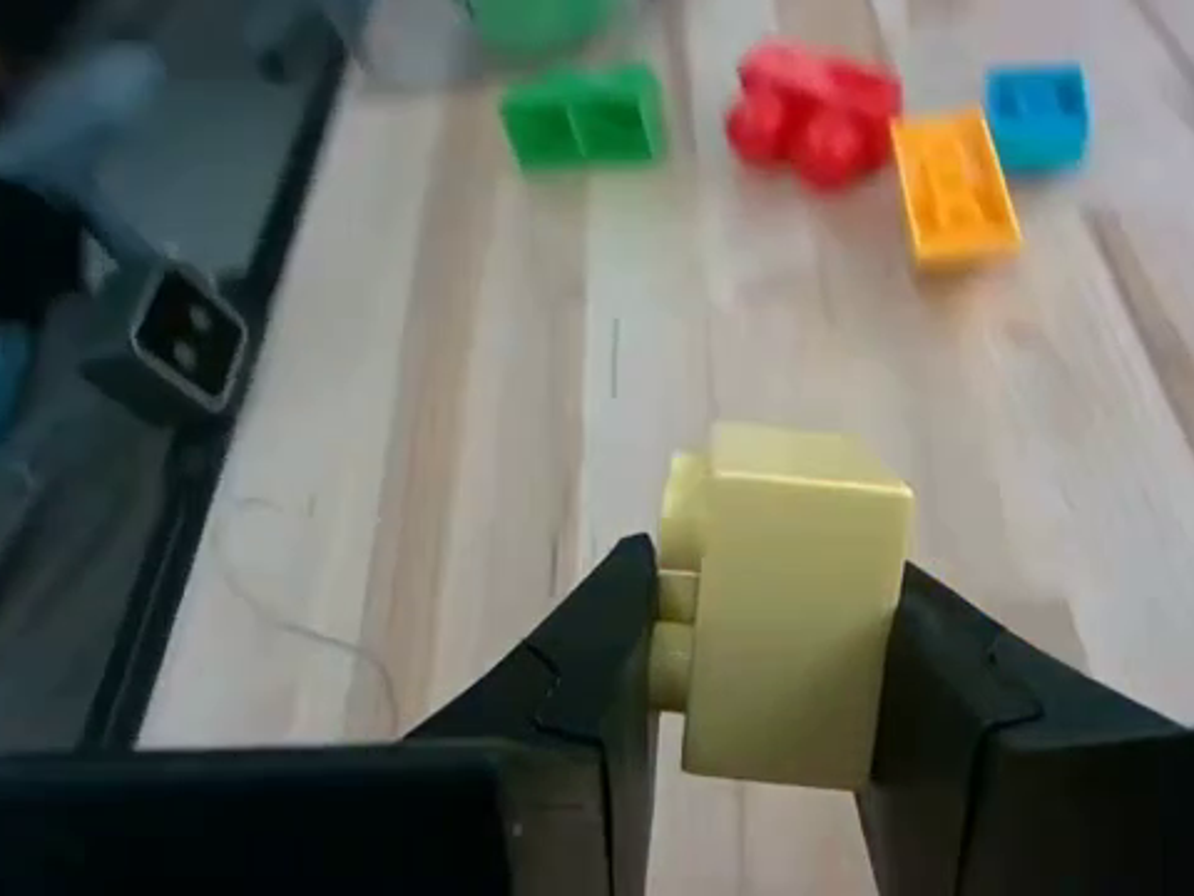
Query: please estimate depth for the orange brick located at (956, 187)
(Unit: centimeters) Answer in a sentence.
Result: Measured from the camera, the orange brick located at (956, 187) is 26.7 centimeters away.
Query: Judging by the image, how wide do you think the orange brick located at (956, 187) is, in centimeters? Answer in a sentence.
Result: Side to side, the width of the orange brick located at (956, 187) is about 3.2 centimeters.
